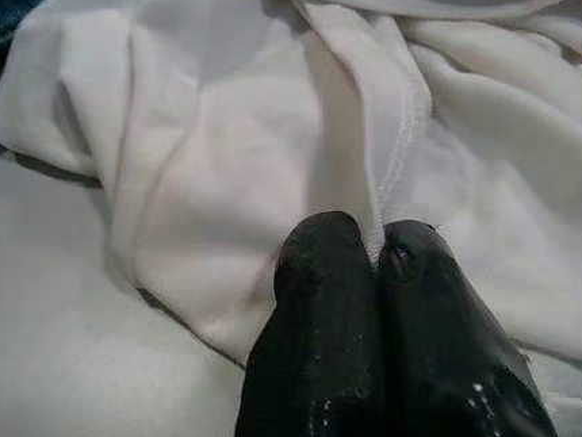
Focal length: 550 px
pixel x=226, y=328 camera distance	11.2 centimetres
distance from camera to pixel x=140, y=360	10.8 centimetres
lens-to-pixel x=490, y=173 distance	12.7 centimetres
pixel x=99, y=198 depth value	13.2 centimetres
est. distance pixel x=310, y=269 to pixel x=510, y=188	6.8 centimetres
